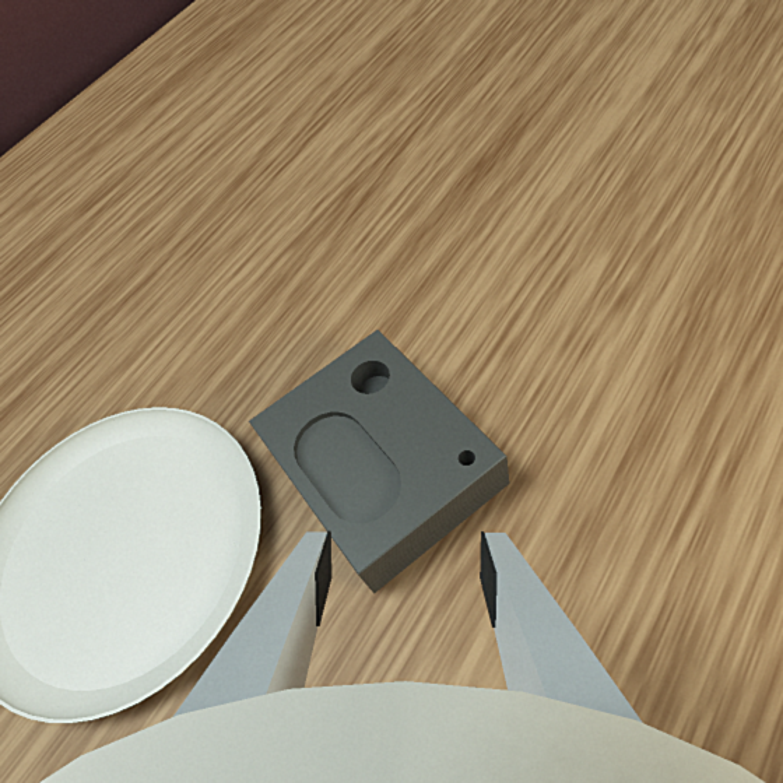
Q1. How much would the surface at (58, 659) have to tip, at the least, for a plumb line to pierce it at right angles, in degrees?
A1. about 0°

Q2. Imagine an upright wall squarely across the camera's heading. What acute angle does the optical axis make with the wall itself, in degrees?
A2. about 35°

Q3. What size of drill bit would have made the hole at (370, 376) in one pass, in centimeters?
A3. about 2cm

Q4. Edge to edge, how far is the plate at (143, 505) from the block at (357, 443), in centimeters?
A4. about 1cm

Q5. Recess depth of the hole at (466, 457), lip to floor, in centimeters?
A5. about 1cm

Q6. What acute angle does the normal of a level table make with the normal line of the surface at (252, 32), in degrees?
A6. about 0°

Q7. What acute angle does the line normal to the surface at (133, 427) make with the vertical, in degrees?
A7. about 30°

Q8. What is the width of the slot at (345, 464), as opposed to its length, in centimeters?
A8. about 3cm

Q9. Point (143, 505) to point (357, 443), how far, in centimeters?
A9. about 11cm

